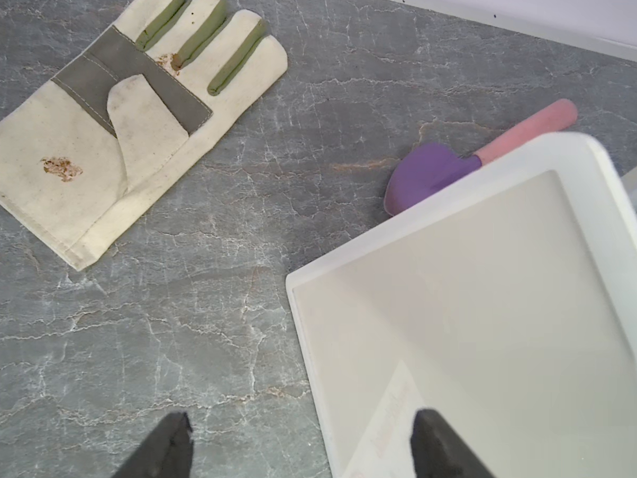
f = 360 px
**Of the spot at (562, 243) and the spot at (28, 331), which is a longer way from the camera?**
the spot at (28, 331)

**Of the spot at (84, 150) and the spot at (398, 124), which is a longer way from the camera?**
the spot at (398, 124)

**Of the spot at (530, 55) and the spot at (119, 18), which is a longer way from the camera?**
the spot at (530, 55)

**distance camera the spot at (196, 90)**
30.7 centimeters

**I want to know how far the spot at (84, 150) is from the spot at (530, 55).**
46.7 centimeters

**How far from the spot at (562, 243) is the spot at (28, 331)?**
31.8 centimeters

